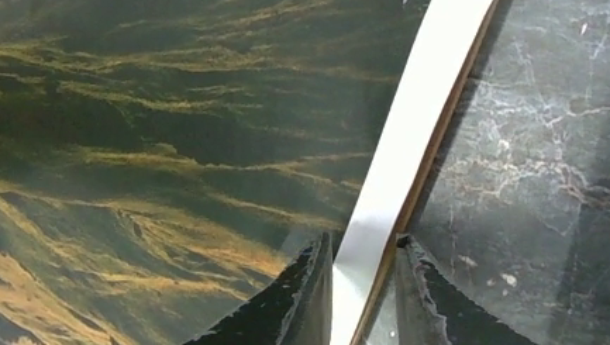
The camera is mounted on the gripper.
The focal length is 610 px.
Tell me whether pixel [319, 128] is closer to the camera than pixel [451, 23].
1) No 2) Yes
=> 1
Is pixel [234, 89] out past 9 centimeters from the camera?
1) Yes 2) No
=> 1
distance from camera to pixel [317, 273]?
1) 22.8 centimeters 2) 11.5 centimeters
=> 2
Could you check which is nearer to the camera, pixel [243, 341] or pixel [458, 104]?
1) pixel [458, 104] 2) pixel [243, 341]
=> 2
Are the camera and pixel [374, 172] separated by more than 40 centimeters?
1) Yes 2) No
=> 2
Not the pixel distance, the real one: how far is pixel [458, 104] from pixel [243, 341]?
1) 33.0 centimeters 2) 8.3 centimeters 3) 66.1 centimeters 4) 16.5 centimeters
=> 2
